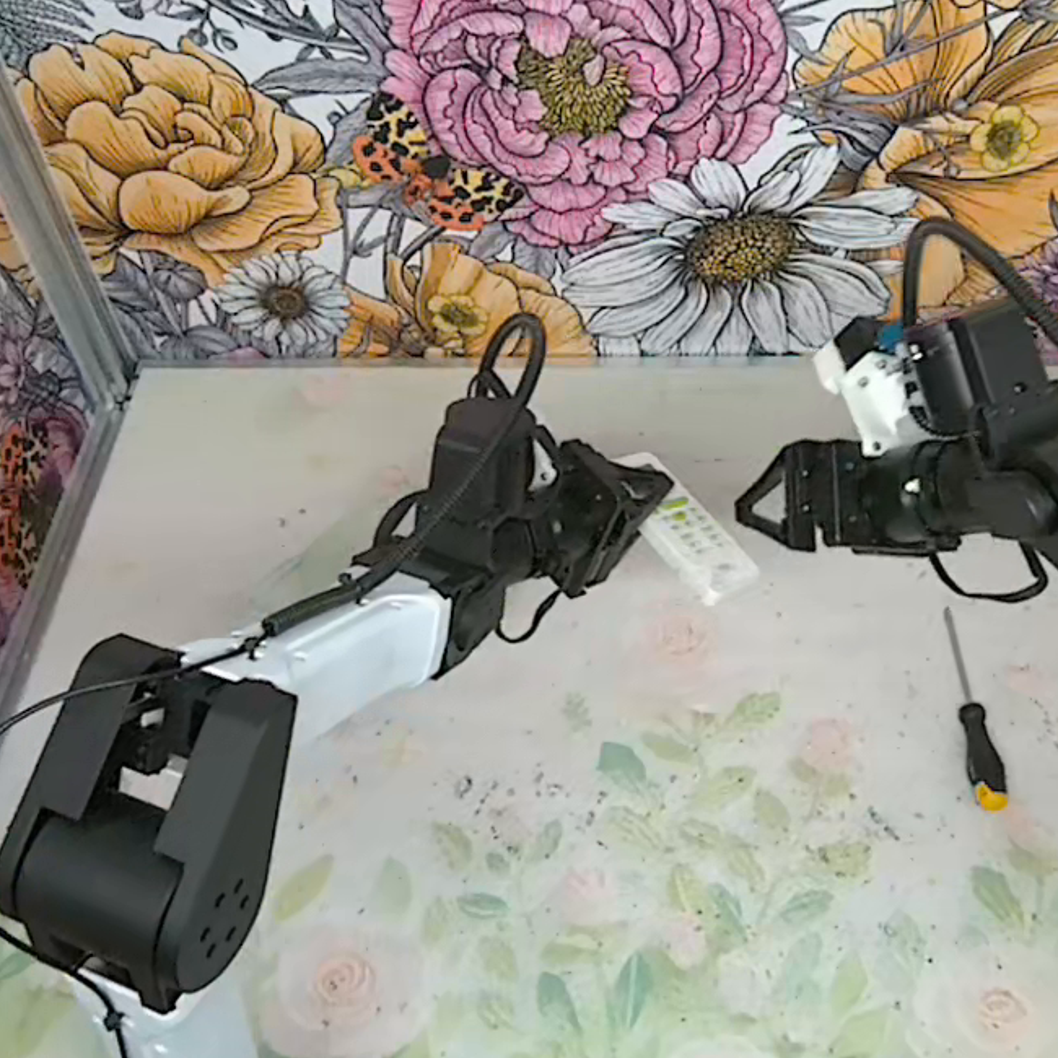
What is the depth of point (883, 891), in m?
0.904
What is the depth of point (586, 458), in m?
0.846
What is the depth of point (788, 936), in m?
0.883
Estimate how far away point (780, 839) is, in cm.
92.8
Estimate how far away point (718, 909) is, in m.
0.891
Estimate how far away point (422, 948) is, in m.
0.867
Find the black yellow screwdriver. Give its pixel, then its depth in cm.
(987, 775), 94.0 cm
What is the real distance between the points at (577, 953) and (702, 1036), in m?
0.103
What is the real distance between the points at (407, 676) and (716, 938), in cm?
34.6
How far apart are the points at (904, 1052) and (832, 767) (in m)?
0.209
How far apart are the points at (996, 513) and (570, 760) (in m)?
0.472
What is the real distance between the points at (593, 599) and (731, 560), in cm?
10.4
